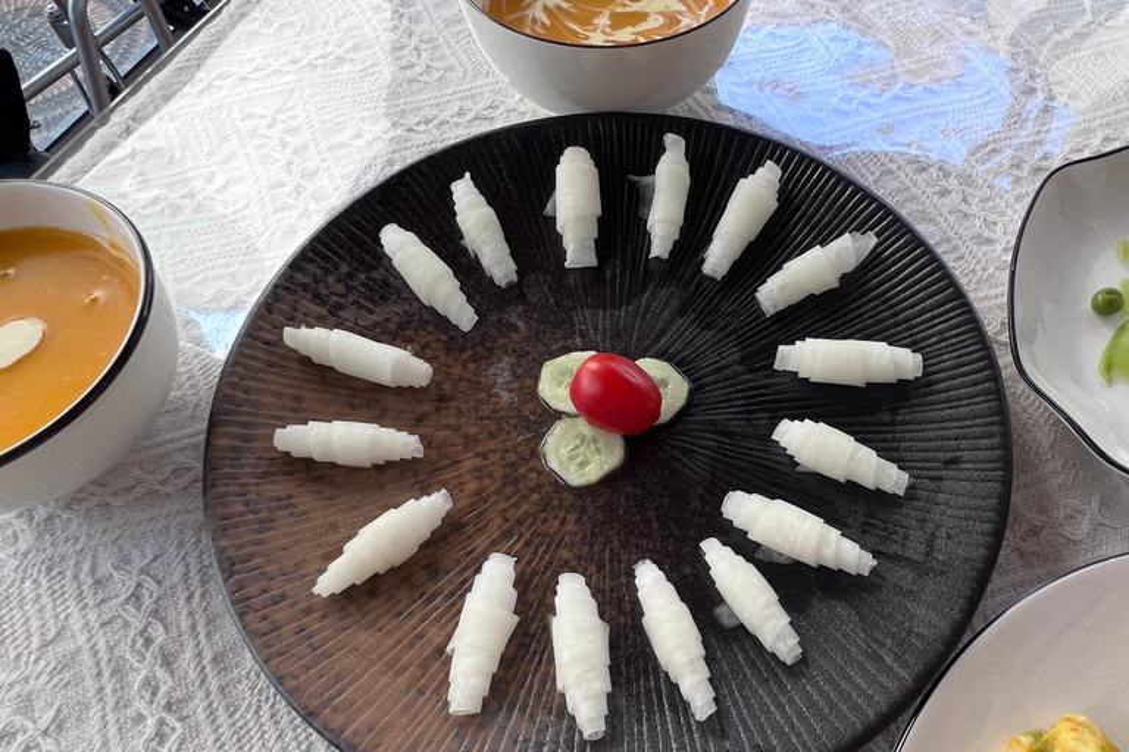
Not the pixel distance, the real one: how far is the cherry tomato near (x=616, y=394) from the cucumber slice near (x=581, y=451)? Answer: 27 mm
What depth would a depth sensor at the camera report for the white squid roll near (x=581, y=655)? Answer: 363 mm
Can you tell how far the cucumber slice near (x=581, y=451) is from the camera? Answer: 416 mm
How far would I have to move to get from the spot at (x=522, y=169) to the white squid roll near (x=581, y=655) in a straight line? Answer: 210 mm
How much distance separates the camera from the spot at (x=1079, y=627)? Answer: 361 mm
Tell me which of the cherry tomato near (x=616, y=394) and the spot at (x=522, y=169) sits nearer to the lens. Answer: The cherry tomato near (x=616, y=394)
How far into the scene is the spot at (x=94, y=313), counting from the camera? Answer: 420 mm
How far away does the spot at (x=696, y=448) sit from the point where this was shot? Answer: 416 mm
